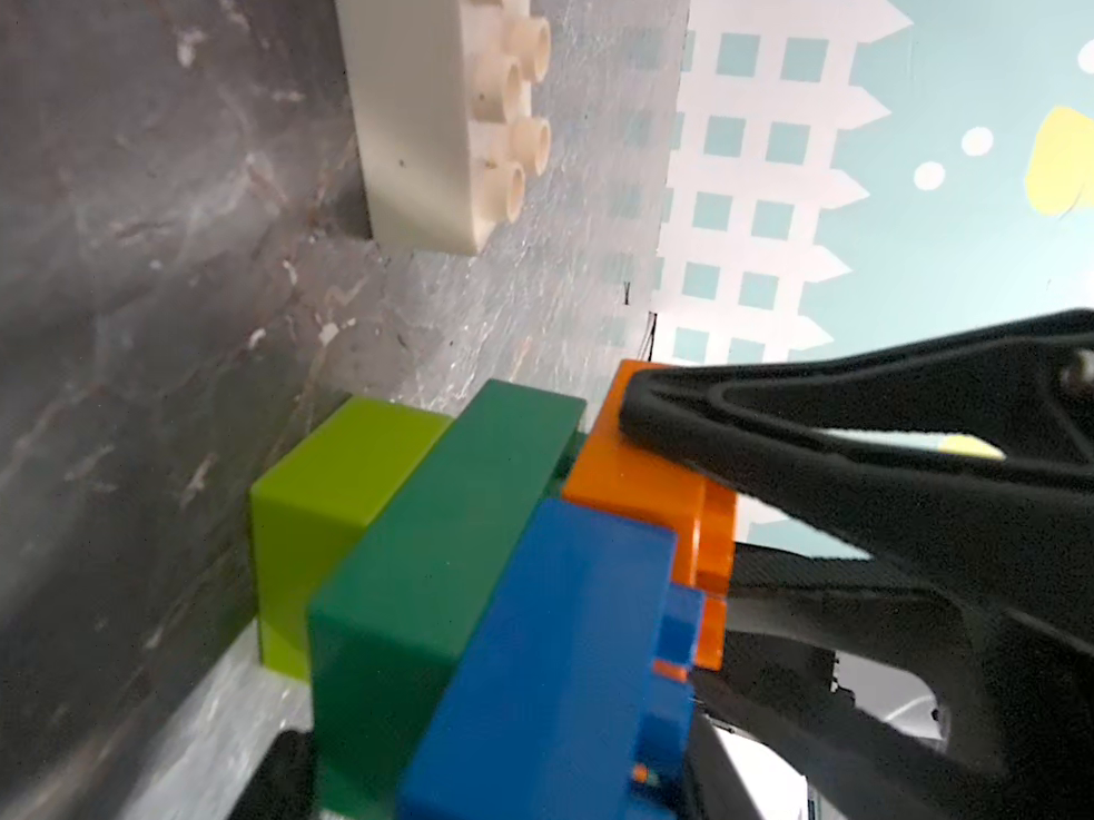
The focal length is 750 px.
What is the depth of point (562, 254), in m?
0.274
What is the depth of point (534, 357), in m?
0.259
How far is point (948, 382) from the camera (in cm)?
13.8
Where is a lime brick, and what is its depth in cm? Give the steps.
Position in the image: (322, 496)
Edge pixels: (254, 484), (357, 541)
Size in the image = sqrt((357 - 254)**2 + (541 - 484)**2) = 118 px
Real size ~ 1.7 cm
Distance from the camera = focal length * real size / size in the image = 750 * 1.7 / 118 = 10.8 cm
